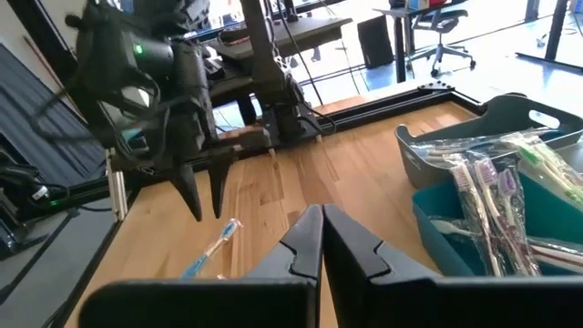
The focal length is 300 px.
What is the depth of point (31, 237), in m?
2.192
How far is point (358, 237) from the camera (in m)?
0.076
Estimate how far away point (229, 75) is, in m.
1.045
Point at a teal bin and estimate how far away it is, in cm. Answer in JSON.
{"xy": [553, 218], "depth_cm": 28.7}
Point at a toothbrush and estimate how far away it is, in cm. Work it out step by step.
Position in the image: (465, 181)
Edges: (457, 164), (501, 270)
Span in the image = √((501 − 457)² + (270 − 164)²) = 115 px
True span ≈ 11.5 cm
Distance = focal length × true span ÷ span in the image = 300 × 11.5 ÷ 115 = 30.0 cm
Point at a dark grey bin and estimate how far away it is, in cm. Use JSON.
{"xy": [505, 118], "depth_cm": 45.8}
